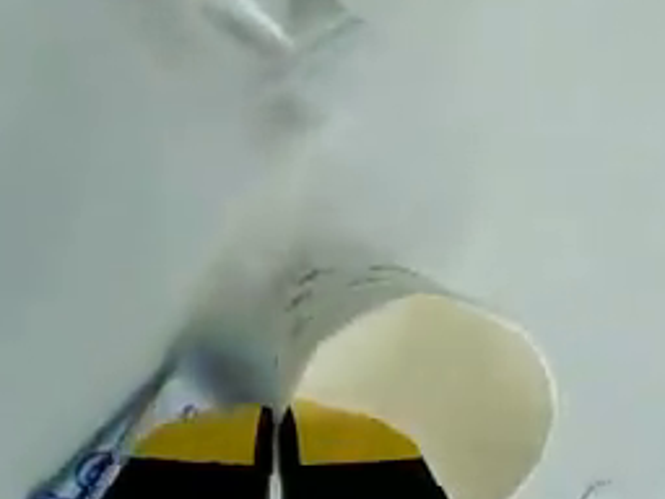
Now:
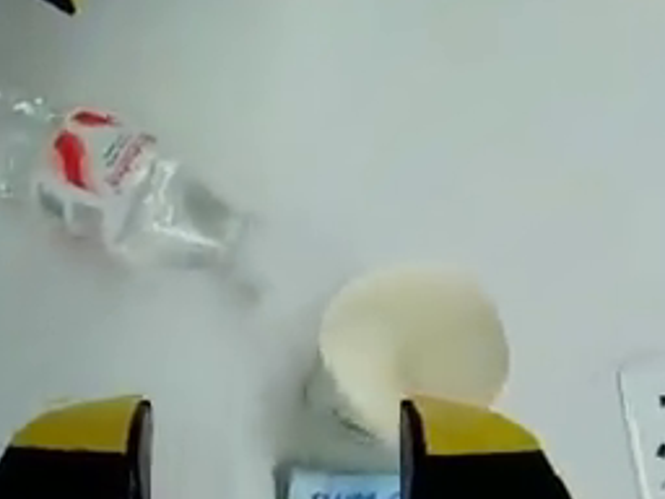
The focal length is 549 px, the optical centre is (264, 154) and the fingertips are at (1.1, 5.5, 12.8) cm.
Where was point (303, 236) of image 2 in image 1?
[395, 91]
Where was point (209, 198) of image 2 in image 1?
out of view
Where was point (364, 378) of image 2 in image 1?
[335, 370]
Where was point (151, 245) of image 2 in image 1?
out of view
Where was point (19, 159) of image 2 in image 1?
out of view
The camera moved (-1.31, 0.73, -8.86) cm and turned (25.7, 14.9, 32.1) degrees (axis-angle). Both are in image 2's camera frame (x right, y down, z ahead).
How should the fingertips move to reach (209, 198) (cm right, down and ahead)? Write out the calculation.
Match in image 1: out of view, so can't triangulate
Depth ≈ 24.2 cm
Right of the camera = (x − centre x) × depth ÷ focal length = (209 − 264) × 24.2 ÷ 549 = -2.4 cm
Down from the camera = (y − centre y) × depth ÷ focal length = (198 − 154) × 24.2 ÷ 549 = 1.9 cm
Offset = (right, down, depth) − fingertips = (-2.4, 1.9, 24.2) − (1.1, 5.5, 12.8) = (-3.5, -3.6, 11.4) cm
Between the fingers? no
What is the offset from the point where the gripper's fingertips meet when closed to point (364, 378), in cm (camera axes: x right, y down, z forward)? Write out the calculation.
Match in image 1: (335, 370)
Lens distortion: large, but it has little effect on this depth
Corrected for the turn = (335, 370) rotated by (-25.7, -14.9, -32.1) degrees = (412, 653)
Parallax in y = 653 − 378 = 275 px
Pixels from centre = 653 − 154 = 499 px
Depth = (focal length × move down − pixels from centre × move ahead) ÷ parallax = (549 × 0.73 − 499 × (-8.86)) ÷ 275 = (400.77 − (-4421.14)) ÷ 275 = 4821.91 ÷ 275 = 17.5 cm
Right of the camera ≈ 3.4 cm
Down from the camera ≈ 7.7 cm
Offset = (right, down, depth) − fingertips = (3.4, 7.7, 17.5) − (1.1, 5.5, 12.8) = (2.3, 2.2, 4.7) cm
Between the fingers? no
